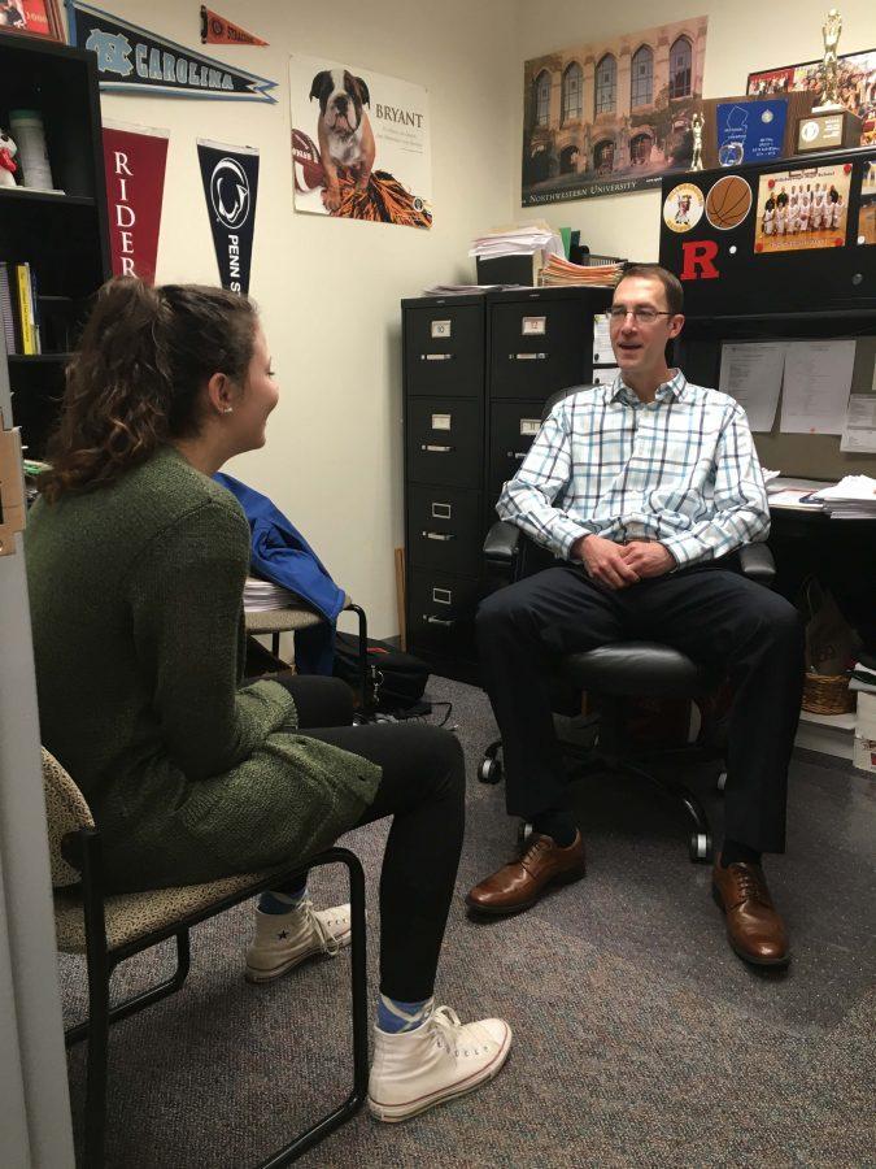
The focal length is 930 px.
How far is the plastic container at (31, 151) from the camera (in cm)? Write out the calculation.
Opposite edges: (24, 110), (38, 191)
True span ≈ 19.4 cm
Span in pixels = sqrt((38 - 24)^2 + (191 - 110)^2) = 82 px
Depth = focal length * true span / span in pixels = 930 * 19.4 / 82 = 220.0 cm
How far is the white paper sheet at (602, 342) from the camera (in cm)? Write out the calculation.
Opposite edges: (601, 313), (604, 365)
True span ≈ 15.9 cm
Span in pixels = sqrt((604 - 601)^2 + (365 - 313)^2) = 52 px
Depth = focal length * true span / span in pixels = 930 * 15.9 / 52 = 284.4 cm
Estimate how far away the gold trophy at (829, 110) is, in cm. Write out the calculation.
Opposite edges: (829, 10), (829, 150)
True span ≈ 35.9 cm
Span in pixels = 150 - 10 = 140 px
Depth = focal length * true span / span in pixels = 930 * 35.9 / 140 = 238.5 cm
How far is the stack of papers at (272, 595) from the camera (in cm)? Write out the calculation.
Opposite edges: (243, 603), (300, 604)
True span ≈ 14.6 cm
Span in pixels = sqrt((300 - 243)^2 + (604 - 603)^2) = 57 px
Depth = focal length * true span / span in pixels = 930 * 14.6 / 57 = 238.2 cm
